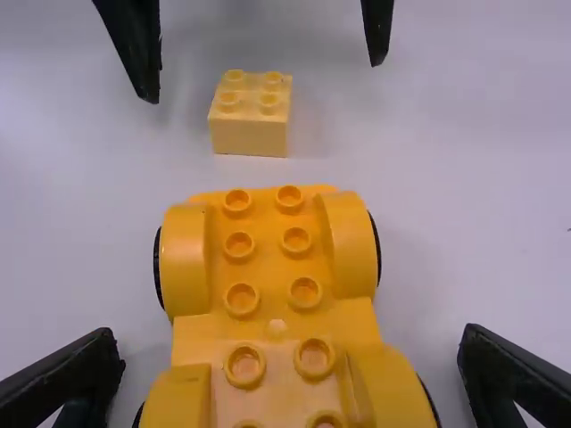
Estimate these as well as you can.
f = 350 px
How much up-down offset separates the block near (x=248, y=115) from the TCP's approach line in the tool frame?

4.9 centimetres up

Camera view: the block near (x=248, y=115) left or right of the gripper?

Left

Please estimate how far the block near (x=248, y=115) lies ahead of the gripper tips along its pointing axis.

Roughly 7.4 centimetres

